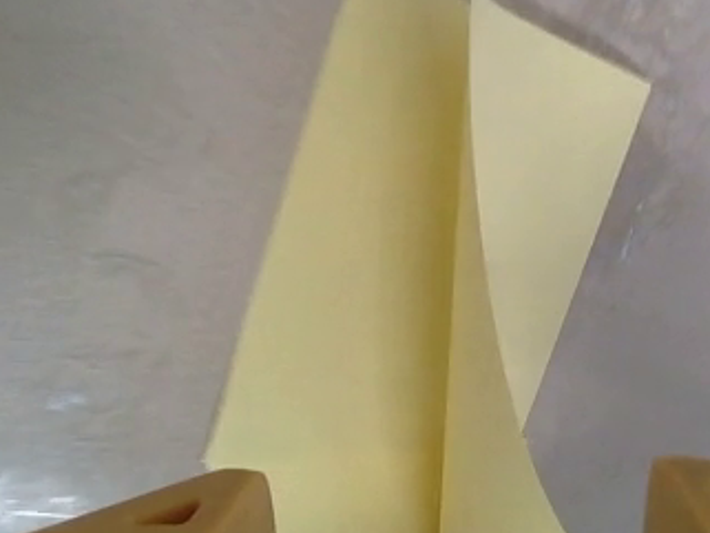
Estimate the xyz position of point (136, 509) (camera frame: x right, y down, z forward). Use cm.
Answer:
(-2.0, 2.3, 8.5)

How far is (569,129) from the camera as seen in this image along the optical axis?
0.201m

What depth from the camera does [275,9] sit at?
14.2cm

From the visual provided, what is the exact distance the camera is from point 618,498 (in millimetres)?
287

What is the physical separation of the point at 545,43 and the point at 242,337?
0.297ft

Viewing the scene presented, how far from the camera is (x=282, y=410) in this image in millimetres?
177

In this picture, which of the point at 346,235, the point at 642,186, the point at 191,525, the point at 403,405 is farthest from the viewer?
the point at 642,186

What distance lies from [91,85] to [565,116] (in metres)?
0.113

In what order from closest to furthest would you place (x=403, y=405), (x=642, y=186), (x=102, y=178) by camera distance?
1. (x=102, y=178)
2. (x=403, y=405)
3. (x=642, y=186)

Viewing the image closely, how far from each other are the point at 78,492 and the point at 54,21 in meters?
0.079

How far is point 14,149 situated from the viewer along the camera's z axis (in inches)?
4.95

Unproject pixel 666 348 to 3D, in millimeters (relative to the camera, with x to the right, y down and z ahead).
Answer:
(101, 27, 273)

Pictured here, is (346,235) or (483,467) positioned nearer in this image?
(346,235)

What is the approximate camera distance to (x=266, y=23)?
14.2 cm

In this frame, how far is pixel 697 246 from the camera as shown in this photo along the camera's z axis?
26.1 centimetres

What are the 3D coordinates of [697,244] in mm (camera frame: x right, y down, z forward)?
(107, -7, 261)

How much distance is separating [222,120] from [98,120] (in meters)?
0.021

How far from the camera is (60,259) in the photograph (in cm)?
13.7

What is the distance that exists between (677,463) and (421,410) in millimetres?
121

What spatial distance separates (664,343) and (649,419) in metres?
0.028

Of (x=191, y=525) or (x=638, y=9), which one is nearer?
(x=191, y=525)

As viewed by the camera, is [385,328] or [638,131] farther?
[638,131]

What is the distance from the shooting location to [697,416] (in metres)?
0.306
